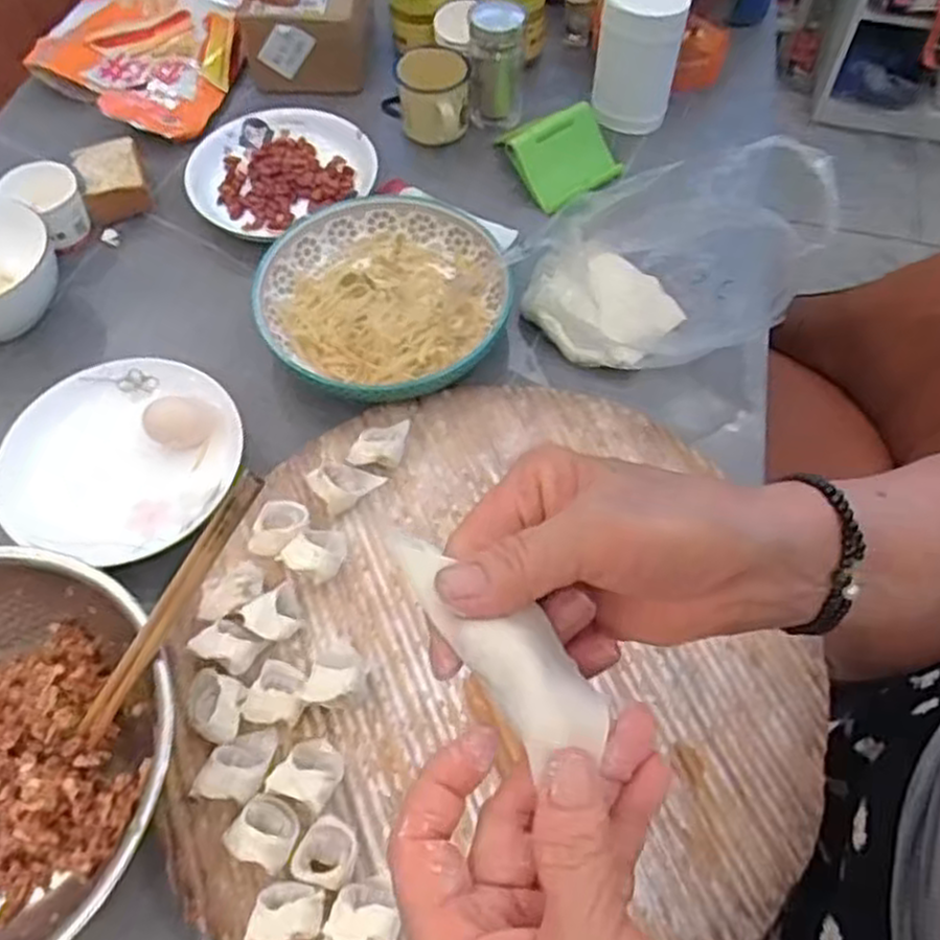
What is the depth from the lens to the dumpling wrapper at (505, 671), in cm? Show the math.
Opposite edges: (393, 534), (548, 765)
Real span parallel to the image plane: about 8.7 cm
Apparent span = sqrt((548 - 393)^2 + (765 - 534)^2) = 278 px
Focal length: about 810 px
Depth = focal length * real span / apparent span = 810 * 8.7 / 278 = 25.3 cm
